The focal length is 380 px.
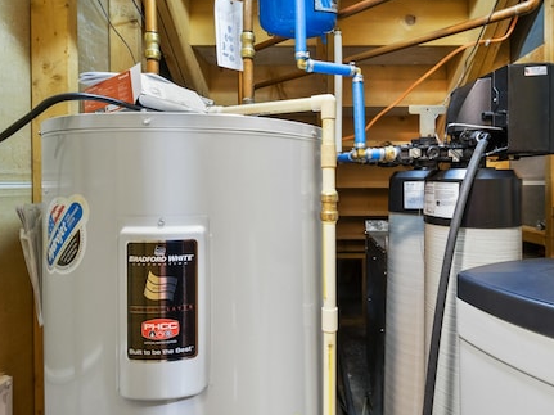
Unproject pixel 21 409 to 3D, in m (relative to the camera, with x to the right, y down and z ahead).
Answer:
(-0.68, 0.54, 1.11)

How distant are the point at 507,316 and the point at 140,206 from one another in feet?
1.90

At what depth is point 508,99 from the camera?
2.69 feet

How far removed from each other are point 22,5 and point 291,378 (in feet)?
3.89

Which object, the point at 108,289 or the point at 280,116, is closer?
the point at 108,289

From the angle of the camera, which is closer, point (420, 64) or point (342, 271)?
point (420, 64)

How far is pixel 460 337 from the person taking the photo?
2.11 ft

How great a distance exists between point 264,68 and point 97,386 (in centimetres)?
167

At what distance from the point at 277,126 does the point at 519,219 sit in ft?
1.97

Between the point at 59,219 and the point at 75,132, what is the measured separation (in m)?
0.15

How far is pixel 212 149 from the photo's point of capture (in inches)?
24.9

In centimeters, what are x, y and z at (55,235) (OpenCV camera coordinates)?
(-38, 5, 70)

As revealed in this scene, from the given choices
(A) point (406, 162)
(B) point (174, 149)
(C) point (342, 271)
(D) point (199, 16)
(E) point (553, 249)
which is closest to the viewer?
(B) point (174, 149)

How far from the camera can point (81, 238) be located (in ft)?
2.15

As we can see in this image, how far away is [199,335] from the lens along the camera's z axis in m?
0.63

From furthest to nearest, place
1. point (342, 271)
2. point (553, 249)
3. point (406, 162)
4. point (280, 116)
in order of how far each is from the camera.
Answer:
1. point (342, 271)
2. point (280, 116)
3. point (553, 249)
4. point (406, 162)

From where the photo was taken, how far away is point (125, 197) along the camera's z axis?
0.62 meters

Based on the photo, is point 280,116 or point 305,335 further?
point 280,116

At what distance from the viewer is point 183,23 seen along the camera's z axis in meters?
1.66

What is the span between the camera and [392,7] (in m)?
1.63

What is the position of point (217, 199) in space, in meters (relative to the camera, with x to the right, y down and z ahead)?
(-0.09, -0.01, 0.64)

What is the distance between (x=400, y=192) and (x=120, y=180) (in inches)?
31.3

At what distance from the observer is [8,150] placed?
1.03 meters
